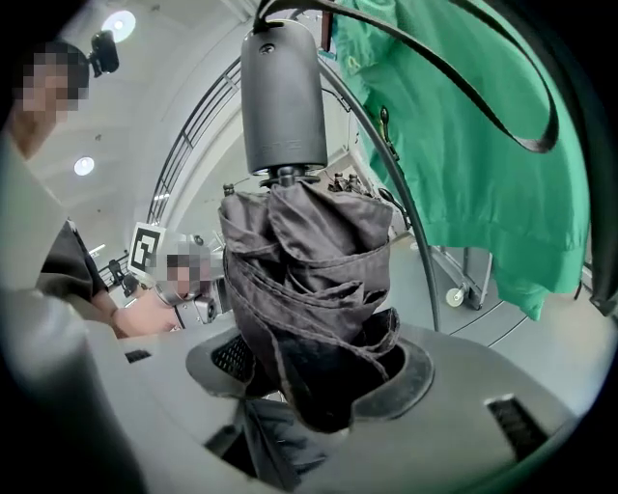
[request] How far is it from the spot at 308,277 over to the spot at 405,309? In centimetres, please. A rough figure will do.
[reply] 134
[request] So how far away from us is the spot at 405,309 in this picture? In centimetres, please. A rough figure will do.
[reply] 102
[request] When you look at this picture and think about how far things are from the camera, which would you say is nearer, the spot at 393,138 or the spot at 212,192?
[reply] spot at 393,138
[request] Is the spot at 284,302 farther from the camera than the spot at 391,235, or is it the other way around?
[reply] spot at 391,235
[request] In terms of depth, which comes first from the camera: the spot at 308,277 or the spot at 189,162?
[reply] spot at 308,277
[request] From the spot at 189,162, how far is the spot at 391,235? In centimetres, please. A rough figure will do.
[reply] 374
[request] need distance the spot at 212,192 to the spot at 393,138
In centimetres, please. A rough figure will do.
[reply] 330
